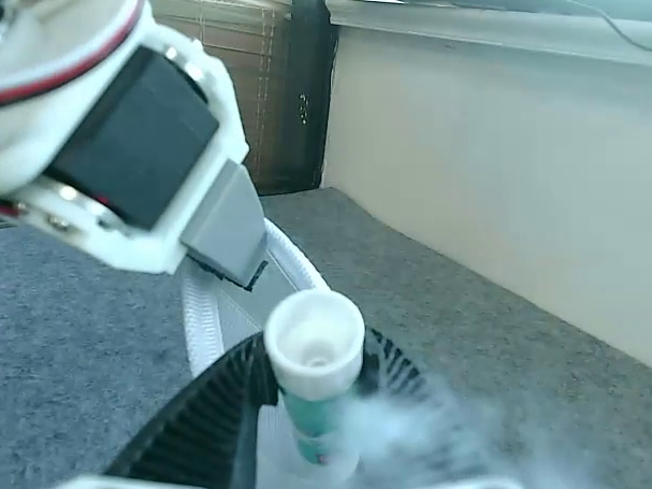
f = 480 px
<question>Is it the case that the spot at pixel (500, 256) is closer to the camera than the glue stick located at (315, 335)?
A) No
B) Yes</question>
<answer>A)</answer>
<question>Identify whichever of the spot at pixel (453, 58) and the spot at pixel (629, 134) lies farther from the camera.
A) the spot at pixel (453, 58)
B) the spot at pixel (629, 134)</question>
<answer>A)</answer>
<question>Work out how much farther the spot at pixel (627, 331) lies from the camera than the spot at pixel (370, 365) does.
A) 34.9 cm
B) 19.0 cm
C) 117.2 cm
D) 64.0 cm</question>
<answer>A)</answer>
<question>closest to cam between the spot at pixel (341, 153) and the spot at pixel (503, 308)?
A) the spot at pixel (503, 308)
B) the spot at pixel (341, 153)</question>
<answer>A)</answer>
<question>distance the spot at pixel (629, 134) and the glue stick located at (315, 335)
A) 72.2 cm
B) 44.8 cm</question>
<answer>B)</answer>
<question>So how far is the spot at pixel (627, 331) from the spot at pixel (341, 153)?
A) 47.7 cm
B) 82.1 cm</question>
<answer>A)</answer>
